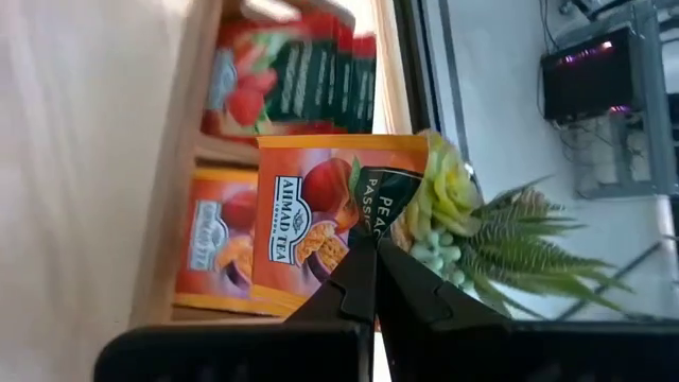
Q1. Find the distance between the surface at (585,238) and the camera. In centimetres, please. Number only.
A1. 236.9

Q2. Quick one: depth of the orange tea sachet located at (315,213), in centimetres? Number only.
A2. 12.2

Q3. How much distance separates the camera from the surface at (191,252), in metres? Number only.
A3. 0.152

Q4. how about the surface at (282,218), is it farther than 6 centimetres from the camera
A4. yes

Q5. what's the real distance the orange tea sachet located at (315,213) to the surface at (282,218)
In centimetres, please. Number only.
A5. 1.4

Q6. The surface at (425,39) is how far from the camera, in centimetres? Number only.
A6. 29.8

